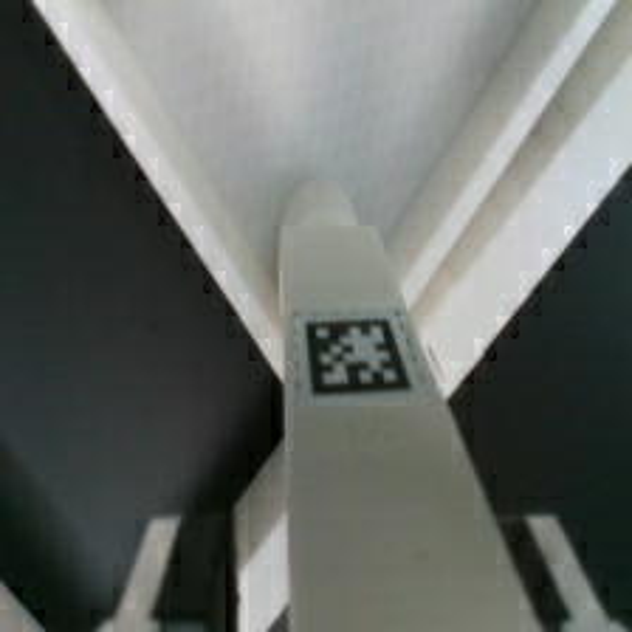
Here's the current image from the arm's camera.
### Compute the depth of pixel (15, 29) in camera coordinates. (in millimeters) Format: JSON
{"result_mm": 148}

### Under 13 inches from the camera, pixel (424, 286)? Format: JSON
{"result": true}

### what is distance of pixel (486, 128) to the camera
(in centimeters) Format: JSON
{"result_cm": 16.0}

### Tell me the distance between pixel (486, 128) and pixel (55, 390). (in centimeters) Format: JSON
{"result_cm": 17.5}

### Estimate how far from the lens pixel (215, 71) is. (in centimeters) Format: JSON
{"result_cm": 15.7}

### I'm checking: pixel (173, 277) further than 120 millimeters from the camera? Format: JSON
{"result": true}

